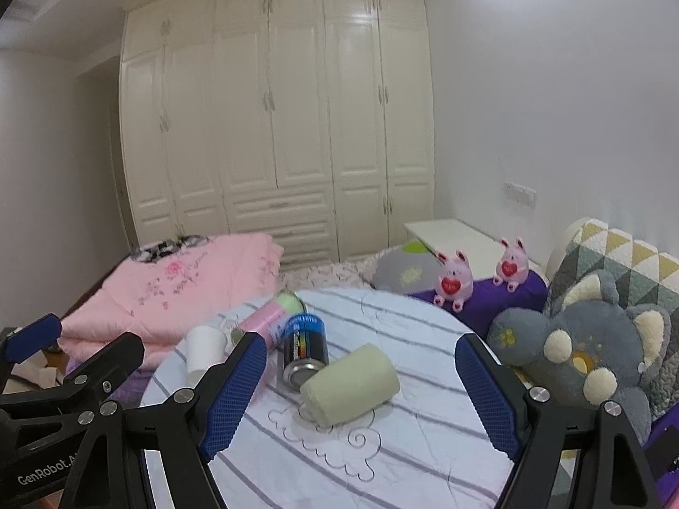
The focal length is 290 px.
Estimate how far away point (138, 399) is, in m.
0.772
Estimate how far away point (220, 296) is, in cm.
97.9
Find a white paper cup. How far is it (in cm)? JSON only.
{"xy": [205, 343], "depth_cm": 37.8}
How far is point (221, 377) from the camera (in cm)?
8.2
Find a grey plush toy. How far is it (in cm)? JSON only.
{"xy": [595, 351], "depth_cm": 51.6}
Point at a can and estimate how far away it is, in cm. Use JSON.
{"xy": [305, 345], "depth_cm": 37.5}
